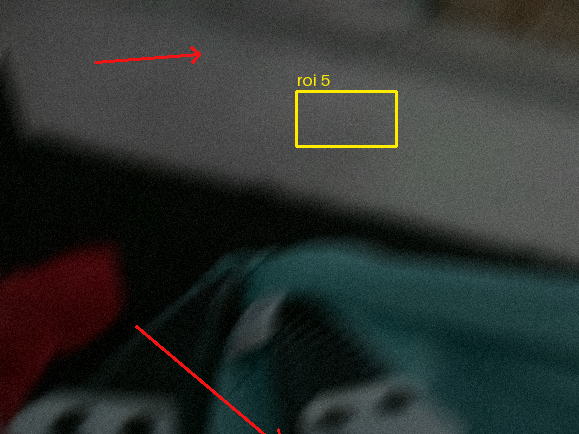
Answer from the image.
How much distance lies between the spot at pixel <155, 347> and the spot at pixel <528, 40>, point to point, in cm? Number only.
55.9

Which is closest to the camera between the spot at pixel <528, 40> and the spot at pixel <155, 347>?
spot at pixel <155, 347>

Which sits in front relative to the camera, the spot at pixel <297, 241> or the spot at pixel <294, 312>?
spot at pixel <294, 312>

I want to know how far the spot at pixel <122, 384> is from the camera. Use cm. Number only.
7.9

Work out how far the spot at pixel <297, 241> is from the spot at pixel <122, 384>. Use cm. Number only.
53.7

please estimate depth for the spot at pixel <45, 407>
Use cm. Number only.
6.8

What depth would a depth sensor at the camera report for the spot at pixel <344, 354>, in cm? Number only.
8.7

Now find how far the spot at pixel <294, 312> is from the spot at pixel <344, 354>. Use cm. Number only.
2.1

